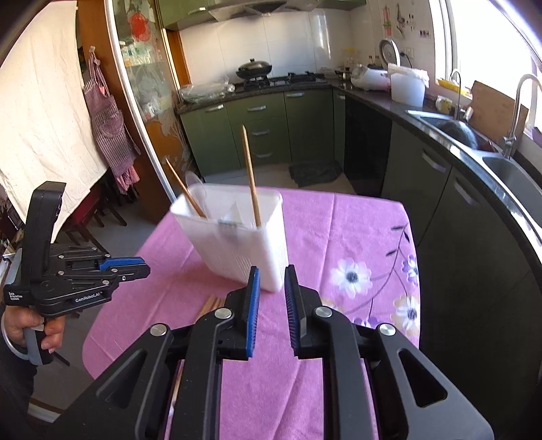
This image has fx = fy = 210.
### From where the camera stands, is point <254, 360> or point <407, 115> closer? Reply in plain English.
Point <254, 360> is in front.

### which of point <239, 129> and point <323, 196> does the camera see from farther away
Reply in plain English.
It would be point <239, 129>.

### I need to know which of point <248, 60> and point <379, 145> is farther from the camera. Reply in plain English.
Point <248, 60> is the farther one.

